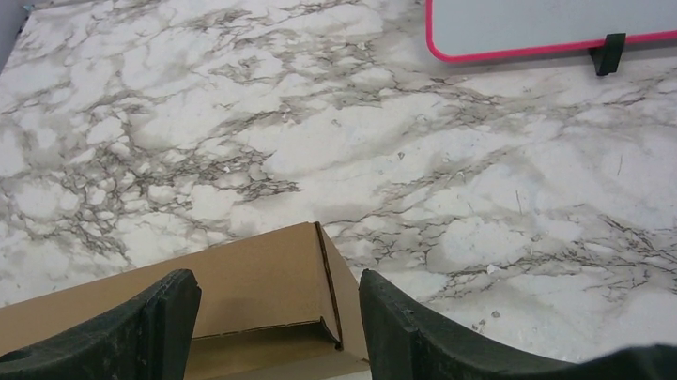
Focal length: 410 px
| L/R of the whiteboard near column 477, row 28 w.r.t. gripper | Right |
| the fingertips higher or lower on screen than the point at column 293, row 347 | Higher |
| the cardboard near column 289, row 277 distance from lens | 18 cm |
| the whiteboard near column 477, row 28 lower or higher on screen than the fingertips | Higher |
